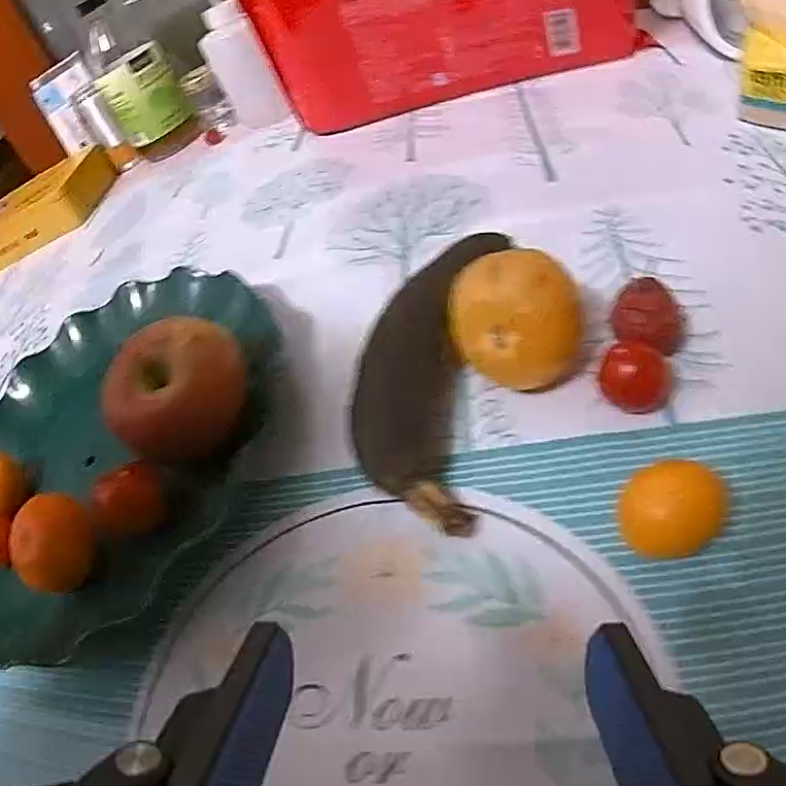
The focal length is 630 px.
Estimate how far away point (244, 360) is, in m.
0.280
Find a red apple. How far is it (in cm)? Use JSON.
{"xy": [175, 387], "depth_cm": 23.8}
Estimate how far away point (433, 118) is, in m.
0.417
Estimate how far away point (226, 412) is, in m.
0.253
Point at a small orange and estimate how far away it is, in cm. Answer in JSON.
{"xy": [673, 503], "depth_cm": 18.2}
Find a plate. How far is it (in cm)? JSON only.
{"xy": [49, 424], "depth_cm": 33.5}
